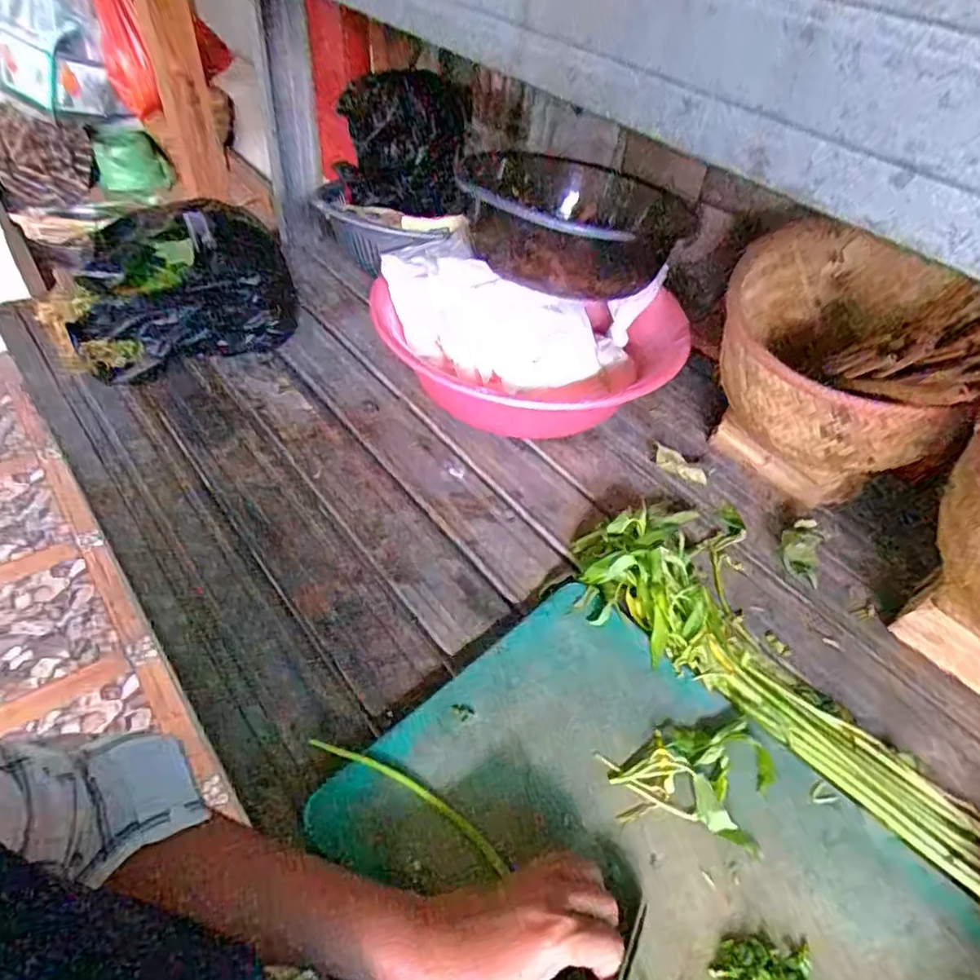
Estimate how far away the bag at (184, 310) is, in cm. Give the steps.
Edges: (65, 327), (297, 325)
Real size ≈ 26.6 cm
Size in pixels = sqrt((297 - 65)^2 + (327 - 325)^2) = 232 px
Focal length ≈ 630 px
Depth = focal length * real size / size in pixels = 630 * 26.6 / 232 = 72.2 cm
